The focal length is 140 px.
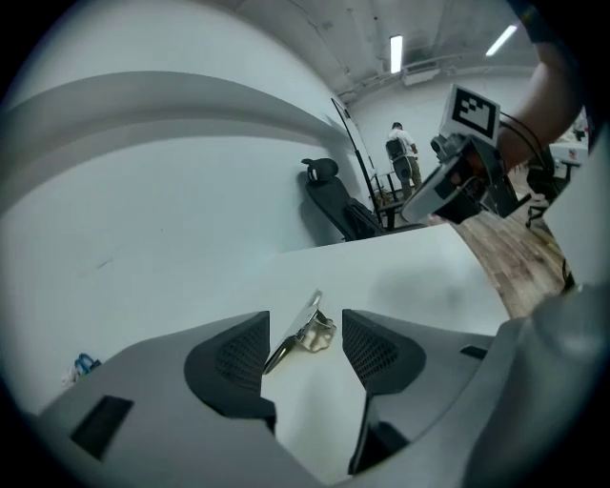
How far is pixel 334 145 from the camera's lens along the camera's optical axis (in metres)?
1.863

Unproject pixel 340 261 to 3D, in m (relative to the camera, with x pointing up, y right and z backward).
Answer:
(-0.052, 0.097, -0.403)

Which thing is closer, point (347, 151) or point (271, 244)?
point (271, 244)

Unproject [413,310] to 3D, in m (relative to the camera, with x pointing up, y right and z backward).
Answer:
(-0.104, 0.165, -0.182)

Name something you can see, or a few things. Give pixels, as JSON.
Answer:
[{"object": "person", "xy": [401, 152]}]

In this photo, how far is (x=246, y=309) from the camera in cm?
37.5

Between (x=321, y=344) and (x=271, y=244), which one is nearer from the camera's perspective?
(x=321, y=344)

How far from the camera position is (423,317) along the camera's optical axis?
0.162m

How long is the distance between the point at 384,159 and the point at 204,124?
5027 millimetres

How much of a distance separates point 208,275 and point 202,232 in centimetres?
15.4

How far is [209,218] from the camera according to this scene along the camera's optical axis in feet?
1.526

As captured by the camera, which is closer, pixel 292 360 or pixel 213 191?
pixel 292 360

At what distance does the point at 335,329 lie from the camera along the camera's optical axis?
0.705 ft

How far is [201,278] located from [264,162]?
0.676m

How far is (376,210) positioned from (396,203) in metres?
0.400

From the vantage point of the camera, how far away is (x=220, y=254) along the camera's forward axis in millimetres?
482

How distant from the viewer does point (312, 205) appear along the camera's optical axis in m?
1.070

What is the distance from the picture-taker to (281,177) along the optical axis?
0.839m
